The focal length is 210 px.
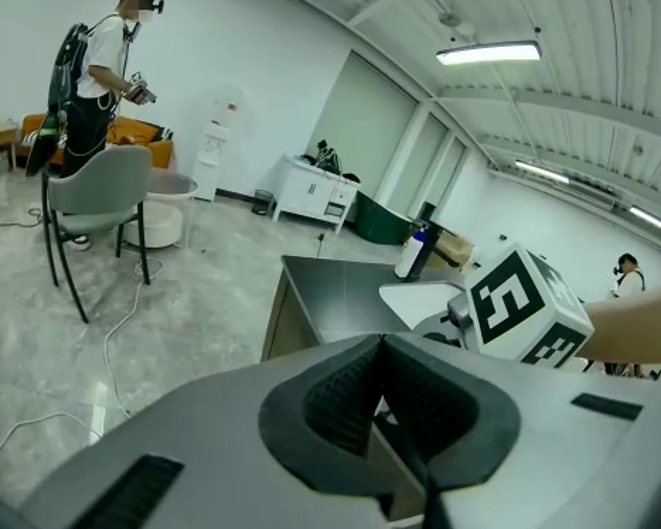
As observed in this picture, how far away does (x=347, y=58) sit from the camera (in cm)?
228.0

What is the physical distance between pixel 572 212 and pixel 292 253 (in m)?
5.841

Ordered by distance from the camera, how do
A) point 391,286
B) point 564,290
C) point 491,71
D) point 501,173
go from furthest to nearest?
point 501,173
point 491,71
point 391,286
point 564,290

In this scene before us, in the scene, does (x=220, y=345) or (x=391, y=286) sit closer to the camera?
(x=391, y=286)

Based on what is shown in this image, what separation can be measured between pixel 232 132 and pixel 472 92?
11.677ft

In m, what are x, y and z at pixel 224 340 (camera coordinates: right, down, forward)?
(-0.570, 0.406, 1.121)

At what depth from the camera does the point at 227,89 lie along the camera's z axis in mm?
1973

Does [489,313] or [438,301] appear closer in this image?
[489,313]

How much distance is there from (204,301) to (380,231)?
9.051 feet

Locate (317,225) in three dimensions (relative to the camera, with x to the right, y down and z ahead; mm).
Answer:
(-201, -582, 3226)

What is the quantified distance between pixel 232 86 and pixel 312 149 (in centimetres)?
138.2

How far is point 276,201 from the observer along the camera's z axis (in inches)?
108.68

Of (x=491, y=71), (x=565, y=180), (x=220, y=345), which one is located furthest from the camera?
(x=565, y=180)

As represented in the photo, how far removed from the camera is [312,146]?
2942 millimetres

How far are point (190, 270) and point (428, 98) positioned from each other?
4348 mm

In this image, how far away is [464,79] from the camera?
207.7cm

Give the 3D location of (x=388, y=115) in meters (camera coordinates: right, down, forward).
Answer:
(0.891, -2.527, 2.987)

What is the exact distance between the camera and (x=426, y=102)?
2.949 meters

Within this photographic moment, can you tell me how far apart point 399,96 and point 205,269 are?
12.339ft

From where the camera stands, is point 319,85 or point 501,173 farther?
point 501,173

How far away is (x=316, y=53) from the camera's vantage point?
2.105 metres

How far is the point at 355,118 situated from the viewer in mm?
2871

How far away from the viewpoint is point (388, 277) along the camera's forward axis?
577 mm
